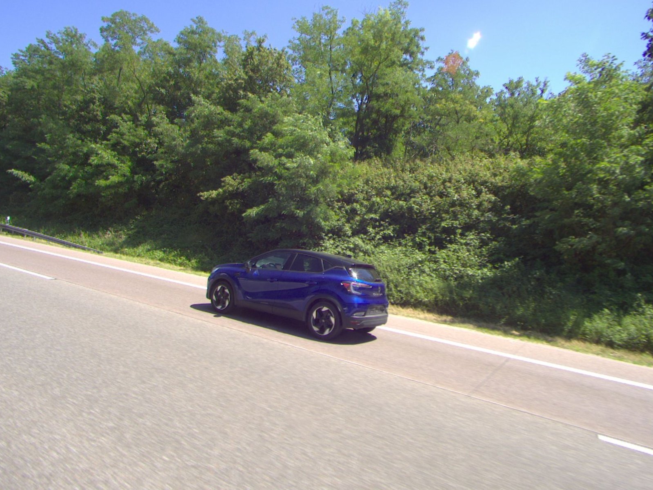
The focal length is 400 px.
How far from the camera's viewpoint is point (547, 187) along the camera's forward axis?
14.1 metres

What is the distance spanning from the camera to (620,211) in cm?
1247

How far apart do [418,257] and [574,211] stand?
5.90 m

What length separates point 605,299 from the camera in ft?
42.0

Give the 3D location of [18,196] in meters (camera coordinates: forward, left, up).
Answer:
(41.28, 30.85, 4.67)

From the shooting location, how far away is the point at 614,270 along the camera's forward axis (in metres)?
14.2

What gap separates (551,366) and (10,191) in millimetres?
50895

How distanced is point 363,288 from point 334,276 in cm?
157

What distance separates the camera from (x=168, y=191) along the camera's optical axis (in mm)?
30390

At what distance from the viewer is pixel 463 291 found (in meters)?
14.6

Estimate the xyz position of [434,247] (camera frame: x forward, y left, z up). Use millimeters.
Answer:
(16871, -4546, -103)

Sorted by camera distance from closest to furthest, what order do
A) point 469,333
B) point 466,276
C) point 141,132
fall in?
point 469,333 < point 466,276 < point 141,132

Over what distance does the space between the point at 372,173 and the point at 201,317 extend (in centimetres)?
1746

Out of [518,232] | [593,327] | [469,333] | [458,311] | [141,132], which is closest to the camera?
[469,333]

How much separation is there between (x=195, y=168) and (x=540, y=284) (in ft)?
80.2

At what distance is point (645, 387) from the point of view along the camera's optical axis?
6875mm

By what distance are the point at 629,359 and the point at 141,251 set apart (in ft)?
75.9

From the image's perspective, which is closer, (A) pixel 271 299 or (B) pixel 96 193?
(A) pixel 271 299

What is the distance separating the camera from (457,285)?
15.3m

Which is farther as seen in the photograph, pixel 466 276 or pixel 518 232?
pixel 518 232

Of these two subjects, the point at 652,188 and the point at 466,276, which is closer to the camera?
the point at 652,188

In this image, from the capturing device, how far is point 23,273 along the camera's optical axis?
1104 centimetres

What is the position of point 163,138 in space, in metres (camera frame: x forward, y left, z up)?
(28.86, 11.47, 7.19)
